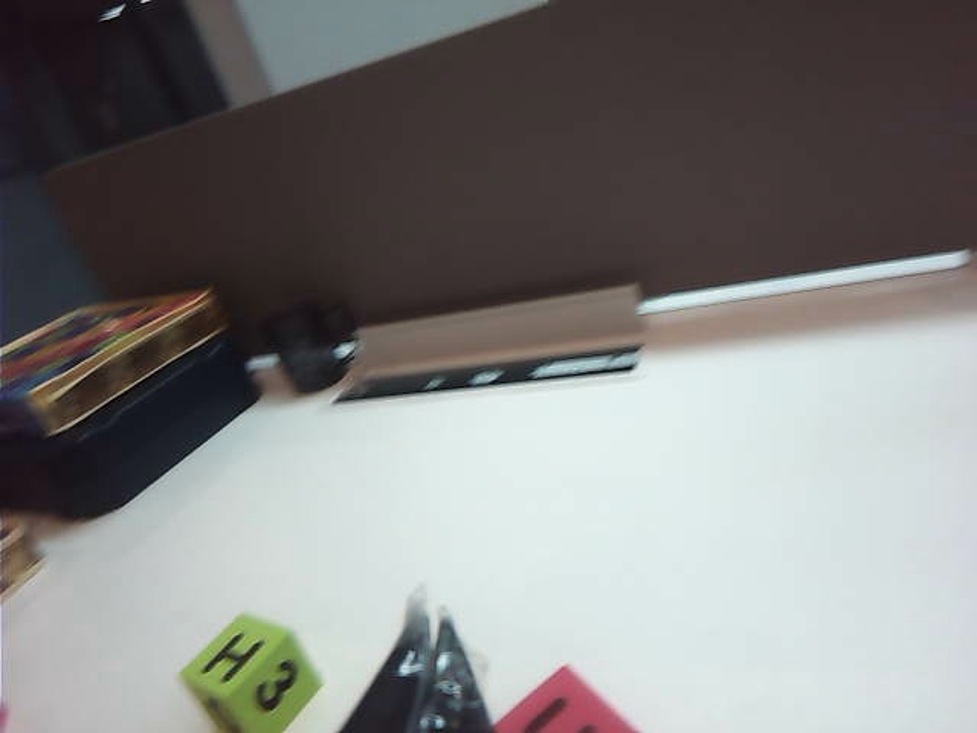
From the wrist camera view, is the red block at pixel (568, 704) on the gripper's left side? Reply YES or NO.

NO

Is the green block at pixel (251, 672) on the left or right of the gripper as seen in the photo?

left

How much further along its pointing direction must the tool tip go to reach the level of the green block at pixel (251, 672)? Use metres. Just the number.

0.185

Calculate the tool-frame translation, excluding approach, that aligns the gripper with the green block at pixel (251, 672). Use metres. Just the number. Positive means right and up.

(-0.137, -0.280)

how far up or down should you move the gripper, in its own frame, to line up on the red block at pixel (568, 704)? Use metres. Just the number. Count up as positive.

-0.217

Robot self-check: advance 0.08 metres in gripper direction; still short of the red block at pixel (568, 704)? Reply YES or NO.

YES

